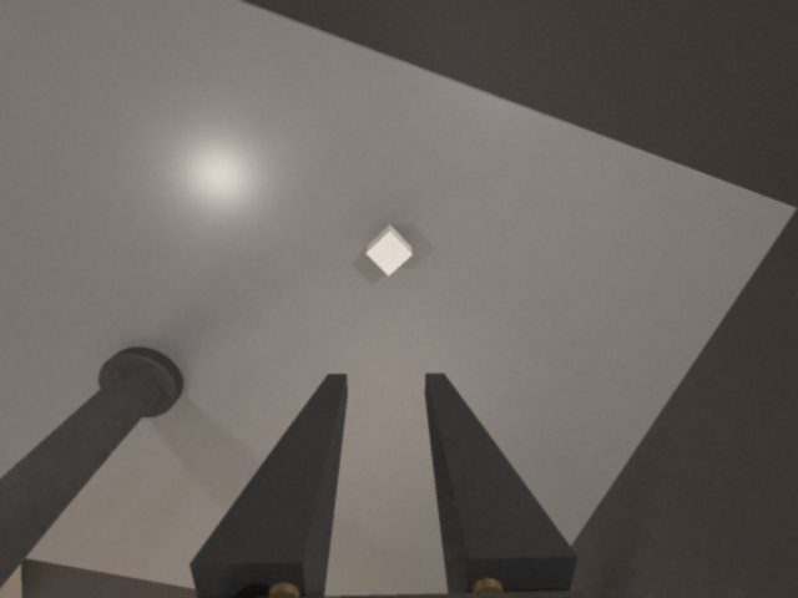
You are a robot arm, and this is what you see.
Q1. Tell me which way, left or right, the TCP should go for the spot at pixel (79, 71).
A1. Left.

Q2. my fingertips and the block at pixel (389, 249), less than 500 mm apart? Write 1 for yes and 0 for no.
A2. 1

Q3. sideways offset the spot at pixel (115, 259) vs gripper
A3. Left 29.5 cm.

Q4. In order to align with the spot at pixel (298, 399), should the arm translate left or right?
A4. Left.

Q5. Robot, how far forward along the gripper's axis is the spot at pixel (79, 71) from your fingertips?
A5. 30.4 cm.

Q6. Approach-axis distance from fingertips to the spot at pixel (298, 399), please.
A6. 30.7 cm.

